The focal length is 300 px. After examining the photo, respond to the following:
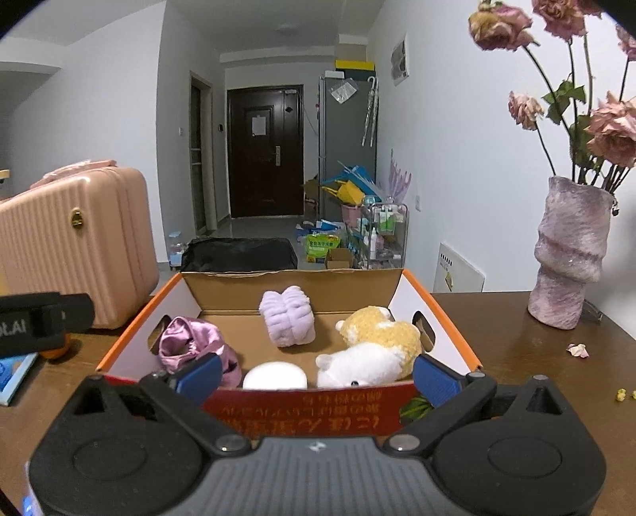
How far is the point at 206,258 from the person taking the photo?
3.879 ft

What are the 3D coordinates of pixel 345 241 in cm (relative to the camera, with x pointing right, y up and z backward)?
(23.9, 40.6, -263.4)

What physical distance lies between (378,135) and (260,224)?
7.423 feet

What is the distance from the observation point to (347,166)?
2715 millimetres

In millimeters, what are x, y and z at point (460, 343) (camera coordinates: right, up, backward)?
(131, -52, -248)

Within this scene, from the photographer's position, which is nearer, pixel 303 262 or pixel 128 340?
pixel 128 340

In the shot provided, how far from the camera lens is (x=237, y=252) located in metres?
1.157

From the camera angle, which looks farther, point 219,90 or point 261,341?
point 219,90

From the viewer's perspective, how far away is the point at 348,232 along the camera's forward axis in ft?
8.560

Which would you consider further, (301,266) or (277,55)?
(277,55)

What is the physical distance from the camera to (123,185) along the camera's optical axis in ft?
1.097

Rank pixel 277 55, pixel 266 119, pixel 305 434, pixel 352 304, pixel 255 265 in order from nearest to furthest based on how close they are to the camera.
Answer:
pixel 305 434, pixel 352 304, pixel 255 265, pixel 277 55, pixel 266 119

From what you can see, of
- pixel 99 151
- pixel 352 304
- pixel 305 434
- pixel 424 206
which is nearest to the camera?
pixel 305 434

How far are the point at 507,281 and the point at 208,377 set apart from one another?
1004 millimetres

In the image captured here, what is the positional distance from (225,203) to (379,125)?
9.189 feet

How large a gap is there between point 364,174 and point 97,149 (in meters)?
2.559

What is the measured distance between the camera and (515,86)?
0.625 meters

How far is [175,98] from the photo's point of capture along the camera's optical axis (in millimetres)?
2267

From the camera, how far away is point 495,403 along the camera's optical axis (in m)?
0.076

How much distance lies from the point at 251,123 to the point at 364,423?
473.6 cm

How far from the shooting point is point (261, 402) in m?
0.206

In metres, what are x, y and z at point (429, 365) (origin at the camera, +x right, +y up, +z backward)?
(0.047, -0.034, -0.117)

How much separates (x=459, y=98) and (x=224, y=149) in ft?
13.046
